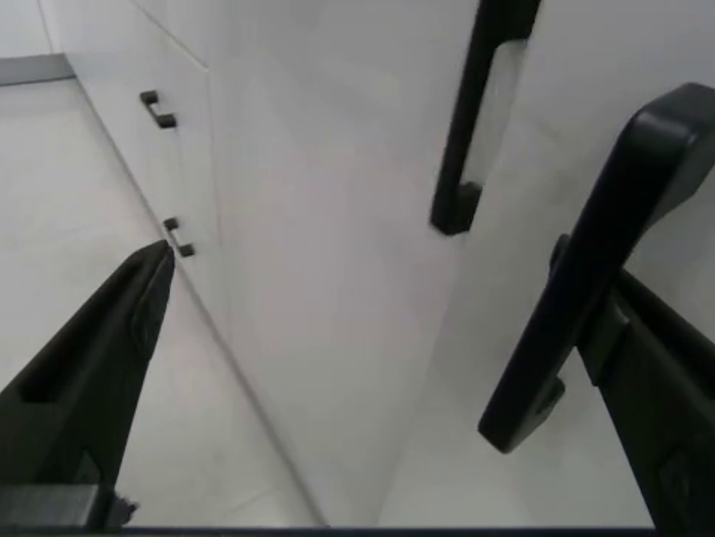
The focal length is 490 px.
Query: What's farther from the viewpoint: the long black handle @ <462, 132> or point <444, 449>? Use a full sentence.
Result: Of the pair the long black handle @ <462, 132> and point <444, 449>, the one farther out is point <444, 449>.
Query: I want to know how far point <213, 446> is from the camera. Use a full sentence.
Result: The range from the camera to point <213, 446> is 71.3 cm.
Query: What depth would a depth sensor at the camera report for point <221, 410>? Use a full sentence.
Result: The camera is separated from point <221, 410> by 75.5 cm.
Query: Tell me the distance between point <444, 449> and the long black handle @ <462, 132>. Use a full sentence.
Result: The straight-line distance between point <444, 449> and the long black handle @ <462, 132> is 18.4 cm.
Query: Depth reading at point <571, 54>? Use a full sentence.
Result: Point <571, 54> lies at roughly 15.4 cm from the camera.
